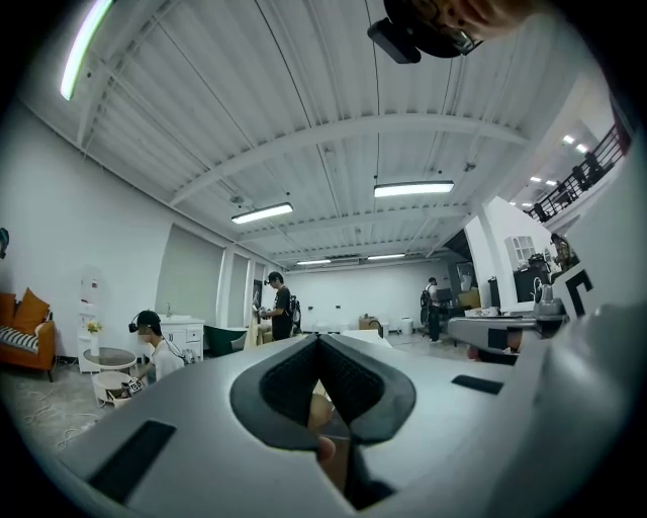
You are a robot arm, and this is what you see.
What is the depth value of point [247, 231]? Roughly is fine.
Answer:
Roughly 353 cm.
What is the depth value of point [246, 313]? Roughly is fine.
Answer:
Roughly 403 cm.
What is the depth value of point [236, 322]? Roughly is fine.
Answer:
Roughly 368 cm.
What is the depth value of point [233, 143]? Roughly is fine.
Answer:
Roughly 137 cm.
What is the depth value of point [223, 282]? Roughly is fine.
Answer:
Roughly 334 cm.
